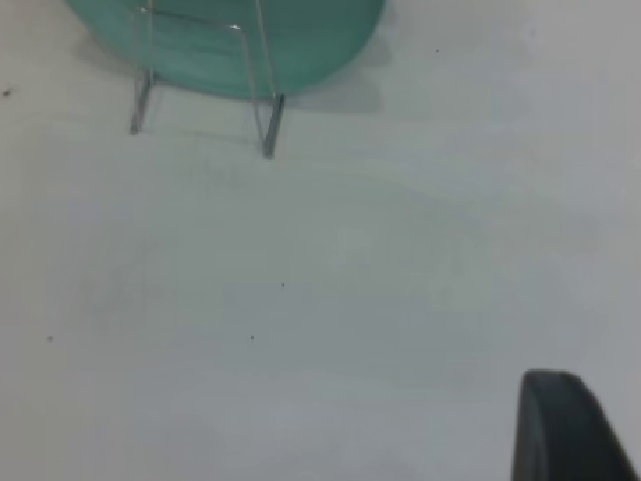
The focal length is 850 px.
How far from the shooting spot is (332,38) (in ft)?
1.620

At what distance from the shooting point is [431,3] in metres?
0.592

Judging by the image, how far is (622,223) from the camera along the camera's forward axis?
0.507 m

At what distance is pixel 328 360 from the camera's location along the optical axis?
45.4 centimetres

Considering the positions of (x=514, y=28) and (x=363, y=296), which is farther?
(x=514, y=28)

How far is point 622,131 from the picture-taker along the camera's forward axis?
542mm

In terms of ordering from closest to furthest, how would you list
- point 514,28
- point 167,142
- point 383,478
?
point 383,478
point 167,142
point 514,28

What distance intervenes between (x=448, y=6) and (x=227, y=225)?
0.232 m

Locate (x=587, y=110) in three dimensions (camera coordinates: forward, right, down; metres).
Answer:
(0.549, 0.171, -0.084)

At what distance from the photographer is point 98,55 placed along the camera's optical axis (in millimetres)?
554

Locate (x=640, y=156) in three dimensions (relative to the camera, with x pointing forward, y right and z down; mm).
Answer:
(533, 198, -52)

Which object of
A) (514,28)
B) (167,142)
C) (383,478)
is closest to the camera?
(383,478)

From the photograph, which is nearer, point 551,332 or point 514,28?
point 551,332

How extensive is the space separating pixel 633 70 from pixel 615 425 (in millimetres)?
249

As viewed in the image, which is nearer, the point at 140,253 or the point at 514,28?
the point at 140,253

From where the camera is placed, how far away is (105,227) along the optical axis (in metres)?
0.489

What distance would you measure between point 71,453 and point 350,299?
0.543 feet

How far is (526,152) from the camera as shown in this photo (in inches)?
20.87

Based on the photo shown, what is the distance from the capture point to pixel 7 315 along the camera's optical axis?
45.8 centimetres

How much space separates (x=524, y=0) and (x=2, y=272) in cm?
39.1

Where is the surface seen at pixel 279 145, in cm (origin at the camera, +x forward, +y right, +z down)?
(52.4, -2.6, -5.9)

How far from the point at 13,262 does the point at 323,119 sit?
0.206 meters

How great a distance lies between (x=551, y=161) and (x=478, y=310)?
11.7cm
